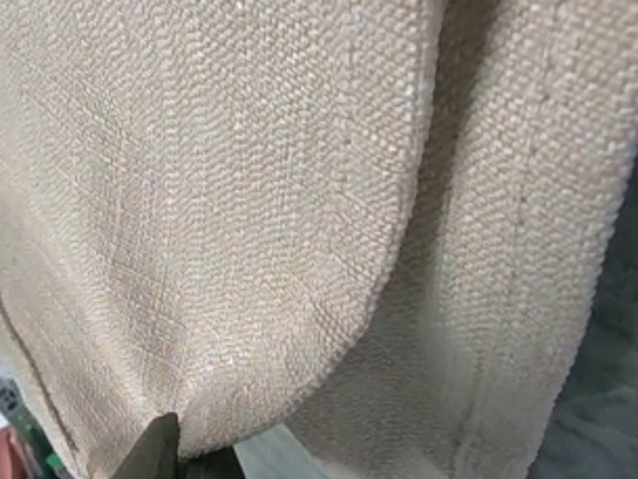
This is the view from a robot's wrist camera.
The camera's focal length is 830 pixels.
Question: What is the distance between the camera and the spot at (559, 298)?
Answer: 87 mm

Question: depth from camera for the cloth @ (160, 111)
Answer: 120 mm

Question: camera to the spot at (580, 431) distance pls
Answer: 106 mm

